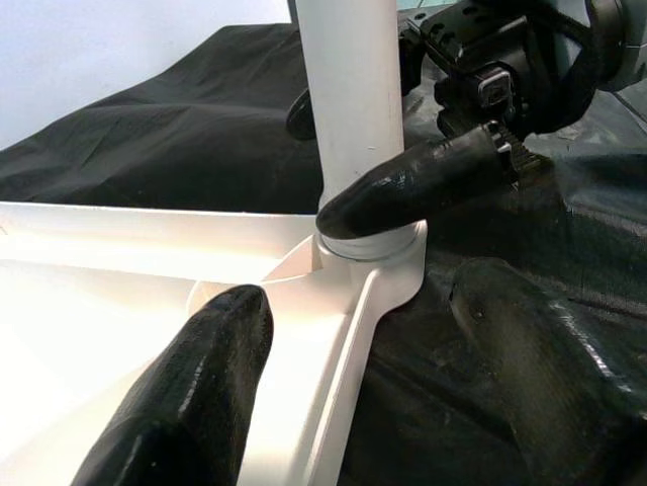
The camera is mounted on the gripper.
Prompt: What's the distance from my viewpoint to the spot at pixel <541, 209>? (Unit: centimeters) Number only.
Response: 24.9

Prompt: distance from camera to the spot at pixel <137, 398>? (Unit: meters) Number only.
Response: 0.061

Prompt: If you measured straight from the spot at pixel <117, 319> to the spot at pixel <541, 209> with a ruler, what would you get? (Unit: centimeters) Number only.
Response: 25.9

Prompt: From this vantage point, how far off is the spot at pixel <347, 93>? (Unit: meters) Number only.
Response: 0.162

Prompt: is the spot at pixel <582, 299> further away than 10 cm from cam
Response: Yes

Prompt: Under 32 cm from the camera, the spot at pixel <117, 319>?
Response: Yes

